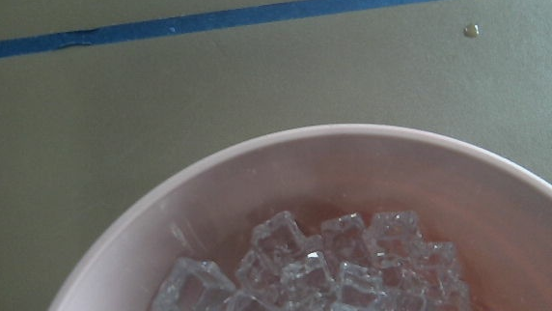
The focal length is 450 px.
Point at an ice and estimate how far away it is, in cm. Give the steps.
Location: (195, 287)
Opposite edges: (169, 275), (212, 309)
Size in the image = sqrt((212 - 169)^2 + (309 - 275)^2) = 55 px
Real size ≈ 2.3 cm
Distance = focal length * real size / size in the image = 450 * 2.3 / 55 = 18.8 cm
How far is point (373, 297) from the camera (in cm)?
18.5
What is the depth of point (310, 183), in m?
0.172
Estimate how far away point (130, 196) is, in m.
0.238
